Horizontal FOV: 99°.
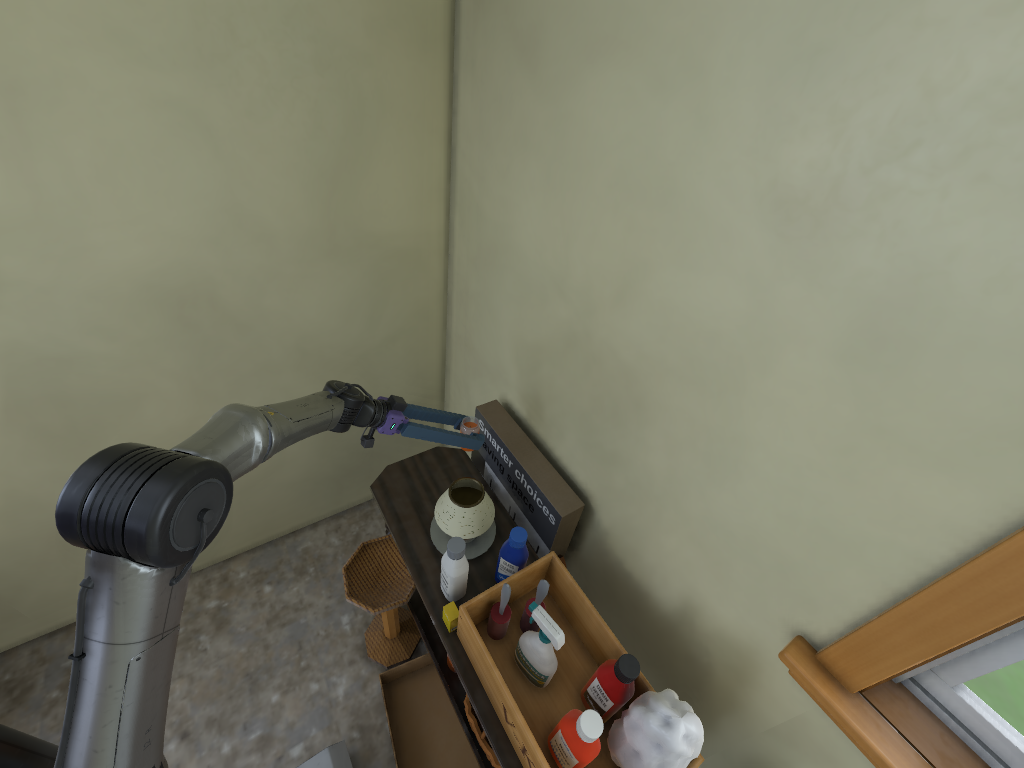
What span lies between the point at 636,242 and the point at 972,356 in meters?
0.525

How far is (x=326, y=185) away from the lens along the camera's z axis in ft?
4.049

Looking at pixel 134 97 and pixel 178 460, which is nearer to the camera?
pixel 178 460

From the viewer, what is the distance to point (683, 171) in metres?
0.746

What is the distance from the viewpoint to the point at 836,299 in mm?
611

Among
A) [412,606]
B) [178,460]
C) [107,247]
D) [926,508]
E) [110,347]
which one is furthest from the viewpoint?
[412,606]

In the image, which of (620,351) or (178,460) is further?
(620,351)

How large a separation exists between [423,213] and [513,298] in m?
0.446

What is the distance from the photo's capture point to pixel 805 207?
0.611 m

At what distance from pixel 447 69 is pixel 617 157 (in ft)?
2.270

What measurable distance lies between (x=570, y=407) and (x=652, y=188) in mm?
603

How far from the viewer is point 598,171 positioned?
2.955 ft

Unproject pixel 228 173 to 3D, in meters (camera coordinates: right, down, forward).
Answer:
(-0.709, -0.526, 1.096)

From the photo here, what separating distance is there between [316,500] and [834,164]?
2112mm

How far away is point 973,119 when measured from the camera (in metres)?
0.460

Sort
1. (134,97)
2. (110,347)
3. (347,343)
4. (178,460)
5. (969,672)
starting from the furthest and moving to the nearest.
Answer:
(347,343) → (110,347) → (134,97) → (969,672) → (178,460)

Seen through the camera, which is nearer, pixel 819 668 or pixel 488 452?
pixel 819 668

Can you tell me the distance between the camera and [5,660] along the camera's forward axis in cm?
156.4

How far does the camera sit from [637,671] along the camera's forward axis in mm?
864

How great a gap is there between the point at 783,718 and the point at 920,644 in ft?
1.375

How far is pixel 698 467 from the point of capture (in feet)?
2.959

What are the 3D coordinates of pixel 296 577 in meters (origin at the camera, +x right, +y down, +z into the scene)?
(-0.932, 0.837, 1.896)

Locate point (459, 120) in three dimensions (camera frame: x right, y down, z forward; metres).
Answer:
(-0.153, -0.770, 1.281)
